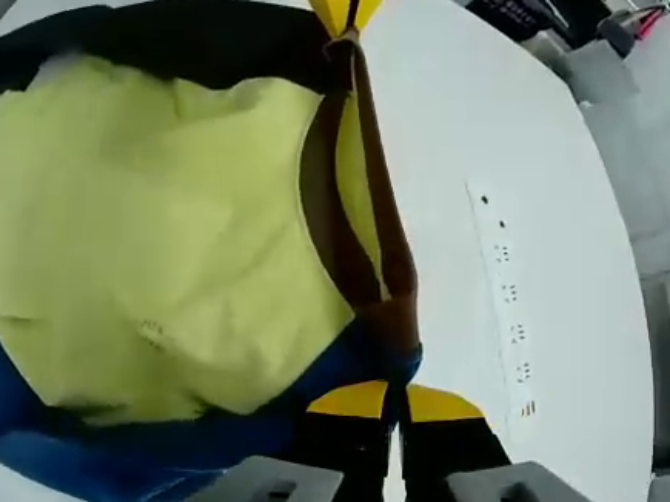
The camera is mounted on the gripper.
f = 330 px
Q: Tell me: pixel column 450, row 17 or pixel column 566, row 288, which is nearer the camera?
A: pixel column 566, row 288
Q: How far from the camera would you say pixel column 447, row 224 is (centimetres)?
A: 27.2 cm
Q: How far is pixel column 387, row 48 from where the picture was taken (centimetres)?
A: 31.9 cm
